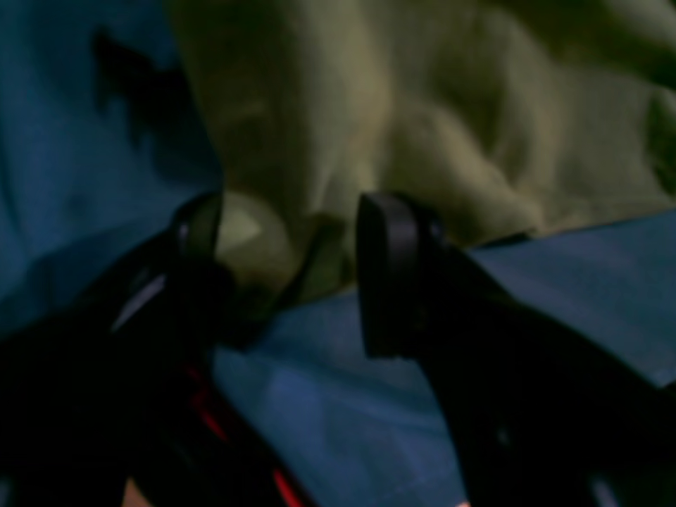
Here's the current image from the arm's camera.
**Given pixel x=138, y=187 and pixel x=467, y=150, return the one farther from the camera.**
pixel x=467, y=150

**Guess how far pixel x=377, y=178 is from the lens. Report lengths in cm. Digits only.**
12

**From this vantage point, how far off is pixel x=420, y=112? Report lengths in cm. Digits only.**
12

